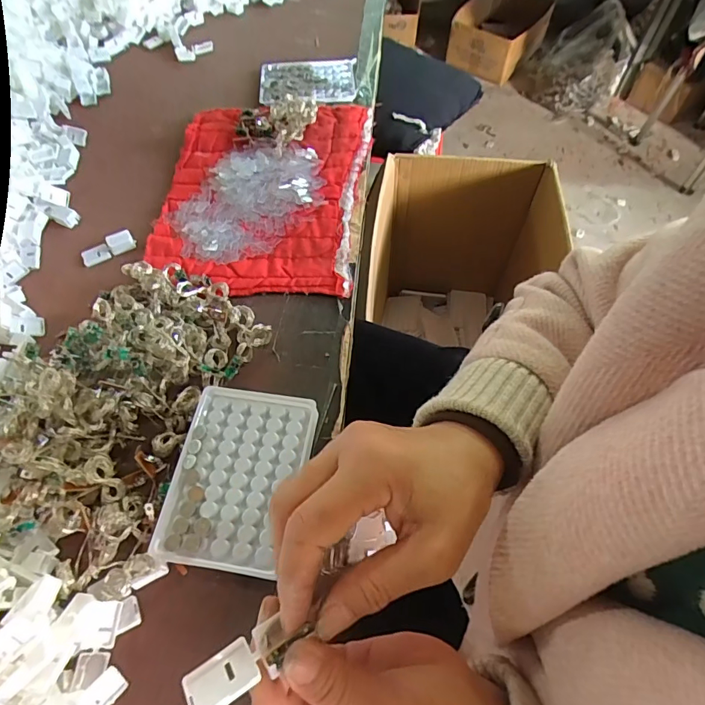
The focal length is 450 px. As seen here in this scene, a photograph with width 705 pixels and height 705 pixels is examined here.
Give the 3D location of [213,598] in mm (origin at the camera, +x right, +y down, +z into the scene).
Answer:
(-100, 177, 321)

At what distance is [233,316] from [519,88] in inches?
78.43

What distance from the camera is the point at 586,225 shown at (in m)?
1.44

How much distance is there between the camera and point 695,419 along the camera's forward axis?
163 millimetres

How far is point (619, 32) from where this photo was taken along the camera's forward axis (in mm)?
1696

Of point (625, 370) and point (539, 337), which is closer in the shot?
point (625, 370)

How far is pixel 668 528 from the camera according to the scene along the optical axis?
0.17m

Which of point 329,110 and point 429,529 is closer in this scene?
point 429,529

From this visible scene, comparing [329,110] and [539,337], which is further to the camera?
[329,110]

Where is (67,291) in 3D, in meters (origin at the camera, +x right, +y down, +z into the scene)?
(-0.293, -0.063, 0.460)

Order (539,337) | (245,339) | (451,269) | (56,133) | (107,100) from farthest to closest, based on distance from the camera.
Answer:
(451,269) > (107,100) > (56,133) > (245,339) > (539,337)

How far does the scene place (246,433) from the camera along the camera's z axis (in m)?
0.35

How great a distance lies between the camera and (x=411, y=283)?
1.18m

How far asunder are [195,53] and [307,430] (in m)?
0.64

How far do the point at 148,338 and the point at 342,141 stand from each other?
1.145ft

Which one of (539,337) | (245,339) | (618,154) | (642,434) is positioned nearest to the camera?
(642,434)

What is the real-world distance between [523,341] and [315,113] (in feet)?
1.50

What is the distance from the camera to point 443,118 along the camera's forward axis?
3.402 feet

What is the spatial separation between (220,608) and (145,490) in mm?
106

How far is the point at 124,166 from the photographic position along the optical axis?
56.6cm

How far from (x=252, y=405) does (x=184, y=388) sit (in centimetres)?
7.3

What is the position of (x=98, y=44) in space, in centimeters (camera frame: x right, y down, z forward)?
(-39.0, -47.2, 68.5)

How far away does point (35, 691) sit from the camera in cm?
27.1
